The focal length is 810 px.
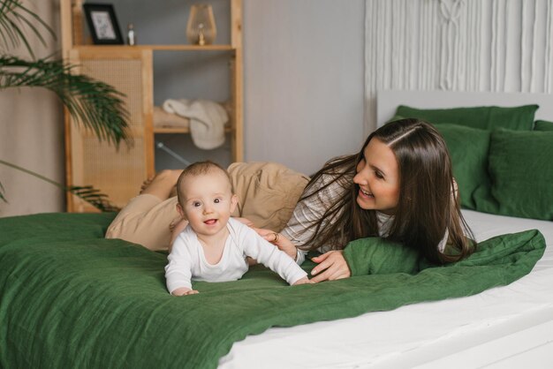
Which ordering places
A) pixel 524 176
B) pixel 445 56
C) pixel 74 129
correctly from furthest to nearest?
pixel 74 129
pixel 445 56
pixel 524 176

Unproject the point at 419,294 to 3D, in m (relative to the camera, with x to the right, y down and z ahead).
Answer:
(0.30, 0.23, 1.70)

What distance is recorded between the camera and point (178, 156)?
5645mm

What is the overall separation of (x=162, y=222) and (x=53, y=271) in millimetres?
571

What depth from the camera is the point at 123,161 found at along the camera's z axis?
15.9 feet

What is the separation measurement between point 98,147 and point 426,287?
3431mm

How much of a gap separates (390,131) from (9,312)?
105cm

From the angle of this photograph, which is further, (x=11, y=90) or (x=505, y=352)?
(x=11, y=90)

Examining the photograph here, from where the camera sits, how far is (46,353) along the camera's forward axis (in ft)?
5.82

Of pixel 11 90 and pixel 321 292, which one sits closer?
pixel 321 292

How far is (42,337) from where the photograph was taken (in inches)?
71.2

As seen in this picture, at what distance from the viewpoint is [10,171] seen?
4270mm

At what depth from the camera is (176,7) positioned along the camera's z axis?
236 inches

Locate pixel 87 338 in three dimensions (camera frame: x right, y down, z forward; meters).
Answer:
(-0.39, 0.32, 1.65)

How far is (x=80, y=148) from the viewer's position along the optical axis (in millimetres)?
4832

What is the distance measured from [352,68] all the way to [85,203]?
179 cm

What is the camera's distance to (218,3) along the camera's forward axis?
5.77 metres

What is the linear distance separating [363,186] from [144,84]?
3033 mm

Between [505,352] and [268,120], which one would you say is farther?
[268,120]

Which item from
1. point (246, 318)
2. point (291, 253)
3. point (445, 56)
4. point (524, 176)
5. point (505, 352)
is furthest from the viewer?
point (445, 56)

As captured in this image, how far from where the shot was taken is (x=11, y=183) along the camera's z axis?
4.28 meters

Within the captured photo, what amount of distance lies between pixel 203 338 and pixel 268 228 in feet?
3.74

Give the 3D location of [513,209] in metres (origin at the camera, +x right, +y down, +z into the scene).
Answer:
(0.85, 0.09, 2.90)
